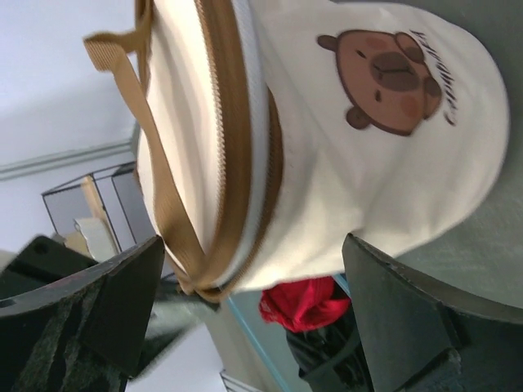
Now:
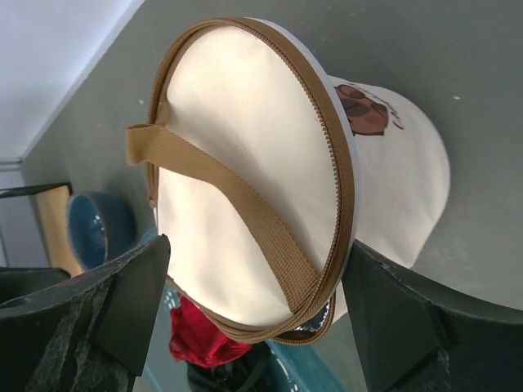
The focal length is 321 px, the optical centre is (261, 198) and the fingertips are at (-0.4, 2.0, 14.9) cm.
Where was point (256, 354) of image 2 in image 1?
[353, 318]
